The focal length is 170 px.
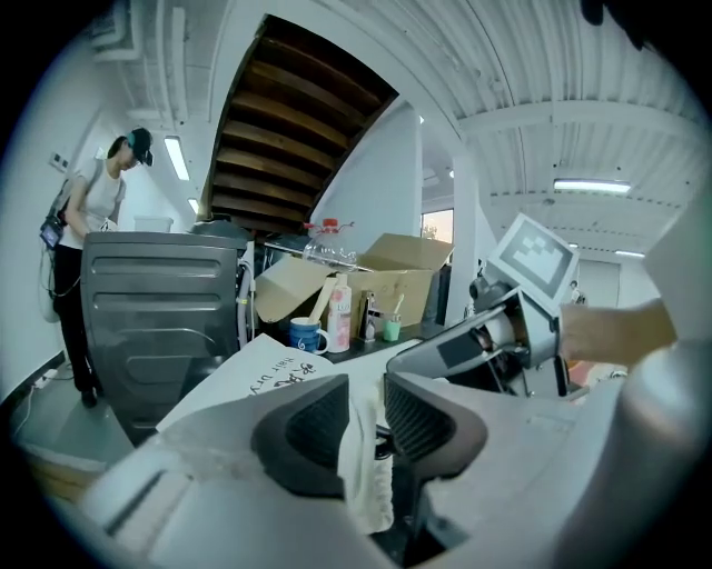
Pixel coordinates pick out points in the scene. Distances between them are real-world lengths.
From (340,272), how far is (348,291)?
0.274 feet

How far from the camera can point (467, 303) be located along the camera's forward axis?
149.6 cm

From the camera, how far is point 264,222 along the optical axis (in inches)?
73.86

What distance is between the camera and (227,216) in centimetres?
91.3

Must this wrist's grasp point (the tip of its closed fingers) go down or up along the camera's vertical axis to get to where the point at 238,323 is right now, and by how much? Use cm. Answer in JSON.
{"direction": "down", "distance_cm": 5.1}

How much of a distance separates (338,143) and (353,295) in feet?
5.360

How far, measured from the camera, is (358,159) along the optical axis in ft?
4.932

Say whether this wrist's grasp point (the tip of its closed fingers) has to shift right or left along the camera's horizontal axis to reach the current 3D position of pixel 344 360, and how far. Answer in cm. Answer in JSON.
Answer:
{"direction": "left", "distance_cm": 5.1}

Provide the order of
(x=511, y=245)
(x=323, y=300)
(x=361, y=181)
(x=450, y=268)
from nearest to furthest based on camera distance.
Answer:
(x=511, y=245), (x=323, y=300), (x=361, y=181), (x=450, y=268)

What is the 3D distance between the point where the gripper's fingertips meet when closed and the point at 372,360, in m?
0.366

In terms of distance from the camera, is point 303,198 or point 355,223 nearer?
point 355,223

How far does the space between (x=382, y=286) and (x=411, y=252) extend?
49.3 cm

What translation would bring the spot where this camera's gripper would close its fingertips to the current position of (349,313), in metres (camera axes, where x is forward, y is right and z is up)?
(0.348, -0.038, -0.014)

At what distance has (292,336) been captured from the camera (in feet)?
1.197

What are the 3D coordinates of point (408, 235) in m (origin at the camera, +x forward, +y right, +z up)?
(1.117, 0.336, 0.382)

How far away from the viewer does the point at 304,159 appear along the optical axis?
4.475 ft

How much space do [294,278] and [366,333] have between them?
0.997ft

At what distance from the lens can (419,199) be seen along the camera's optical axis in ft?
3.687

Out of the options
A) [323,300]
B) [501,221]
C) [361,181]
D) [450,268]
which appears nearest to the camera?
[323,300]

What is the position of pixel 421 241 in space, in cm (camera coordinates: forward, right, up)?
(101.3, 38.4, 30.6)

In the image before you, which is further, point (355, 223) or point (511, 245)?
point (355, 223)

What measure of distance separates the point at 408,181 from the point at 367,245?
60.5 centimetres

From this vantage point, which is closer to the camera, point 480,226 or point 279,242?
point 279,242

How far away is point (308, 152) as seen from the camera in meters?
1.335

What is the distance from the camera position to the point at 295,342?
0.360 m

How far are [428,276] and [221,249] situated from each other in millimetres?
816

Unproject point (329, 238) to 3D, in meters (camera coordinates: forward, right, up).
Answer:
(0.672, -0.128, 0.213)
